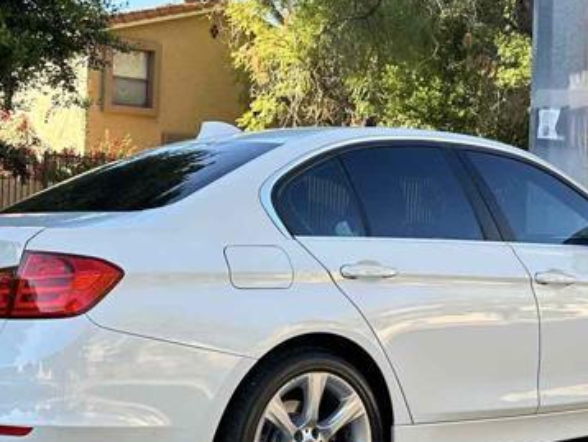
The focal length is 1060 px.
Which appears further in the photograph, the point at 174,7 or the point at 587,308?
the point at 174,7

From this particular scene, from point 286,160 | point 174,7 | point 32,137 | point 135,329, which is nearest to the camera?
point 135,329

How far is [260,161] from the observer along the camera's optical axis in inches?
172

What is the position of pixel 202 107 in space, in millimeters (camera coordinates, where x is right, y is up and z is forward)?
(-2063, 2568, 23907)

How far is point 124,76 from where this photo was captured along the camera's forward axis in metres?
22.6

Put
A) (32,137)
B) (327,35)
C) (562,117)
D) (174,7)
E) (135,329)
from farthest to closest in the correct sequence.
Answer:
(174,7)
(32,137)
(327,35)
(562,117)
(135,329)

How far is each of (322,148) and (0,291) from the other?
4.96 feet

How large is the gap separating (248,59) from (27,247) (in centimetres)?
1814

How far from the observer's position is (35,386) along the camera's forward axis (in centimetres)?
362

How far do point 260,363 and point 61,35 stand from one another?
5626 mm

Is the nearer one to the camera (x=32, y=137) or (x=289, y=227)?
(x=289, y=227)

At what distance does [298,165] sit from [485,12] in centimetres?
1025

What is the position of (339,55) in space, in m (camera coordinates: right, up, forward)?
(0.62, 2.28, 14.44)

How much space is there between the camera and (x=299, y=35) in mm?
15696

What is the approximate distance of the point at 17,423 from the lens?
3.62 meters

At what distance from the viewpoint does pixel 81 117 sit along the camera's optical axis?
2185cm

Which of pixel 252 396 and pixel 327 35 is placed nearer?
pixel 252 396

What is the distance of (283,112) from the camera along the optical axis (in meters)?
20.5

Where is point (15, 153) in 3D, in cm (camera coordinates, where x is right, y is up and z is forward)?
(-349, 85, 1328)

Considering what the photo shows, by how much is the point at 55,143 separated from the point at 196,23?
417 cm

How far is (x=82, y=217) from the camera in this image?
407cm

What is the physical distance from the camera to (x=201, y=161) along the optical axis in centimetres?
458

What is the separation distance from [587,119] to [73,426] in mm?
5714
